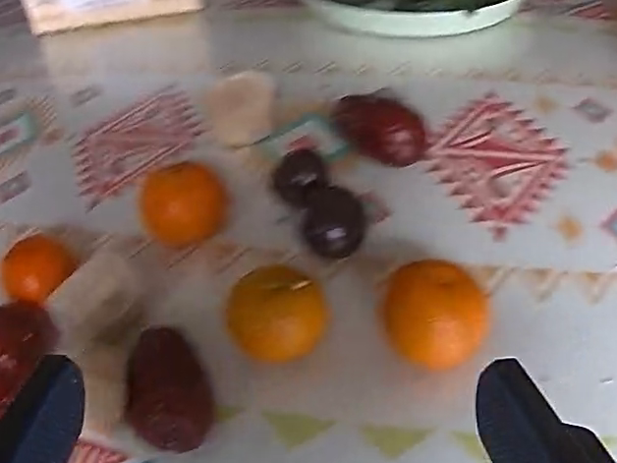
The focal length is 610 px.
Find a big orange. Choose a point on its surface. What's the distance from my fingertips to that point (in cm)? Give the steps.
Where the fingertips would meet: at (281, 367), depth ≈ 12.9 cm
Big orange: at (436, 310), depth ≈ 17.7 cm
Forward = object depth − fingertip depth = 17.7 − 12.9 = 4.8 cm
Right of the fingertips ≈ 4.7 cm
Down from the fingertips ≈ -0.4 cm
Total distance = √(forward² + right² + down²) = √(4.8² + 4.7² + (-0.4)²) = 6.7 cm
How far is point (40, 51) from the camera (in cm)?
42.9
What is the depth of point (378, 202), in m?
0.258
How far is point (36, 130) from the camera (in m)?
0.343
